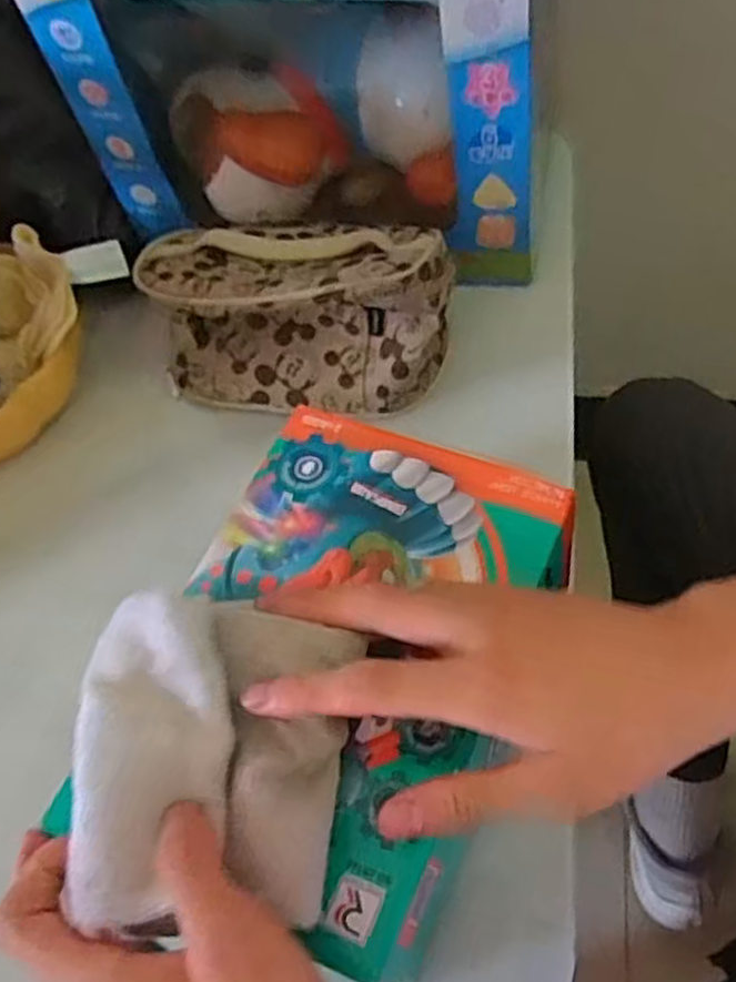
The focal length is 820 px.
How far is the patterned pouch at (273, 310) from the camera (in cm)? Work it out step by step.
Endpoints: (134, 283), (453, 283)
Physical span: about 21.1 cm
Span in pixels = 453 - 134 = 319 px
Distance = focal length * physical span / span in pixels = 820 * 21.1 / 319 = 54.2 cm
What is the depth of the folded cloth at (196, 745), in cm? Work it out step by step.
Endpoints: (166, 591), (166, 938)
Physical span: about 12.3 cm
Span in pixels = 938 - 591 = 347 px
Distance = focal length * physical span / span in pixels = 820 * 12.3 / 347 = 29.1 cm
